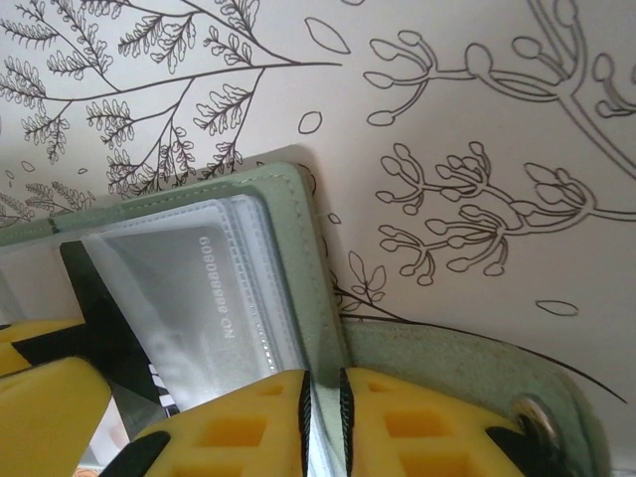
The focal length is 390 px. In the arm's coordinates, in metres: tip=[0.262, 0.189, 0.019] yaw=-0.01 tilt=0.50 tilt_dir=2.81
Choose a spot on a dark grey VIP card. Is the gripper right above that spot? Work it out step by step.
Dark grey VIP card: at (182, 268)
Going straight down, the gripper lands at: (331, 378)
Gap right in the image ≈ -0.042 m
Gap up in the image ≈ 0.024 m
Image right, in the arm's axes = (cos(yaw), sin(yaw)) = (cos(-0.01), sin(-0.01)) = (1.000, -0.010)
Image up, in the arm's axes = (-sin(yaw), cos(yaw)) = (0.010, 1.000)
Move = gap right × image right + gap up × image up = -0.042 × (1.000, -0.010) + 0.024 × (0.010, 1.000) = (-0.042, 0.024) m
Goal = tip + move = (0.262, 0.189) + (-0.042, 0.024) = (0.220, 0.213) m
Distance to move = √((-0.042)² + 0.024²) = 0.048 m
Lined up (within 0.02 m)? 0.048 ≥ 0.02, so no
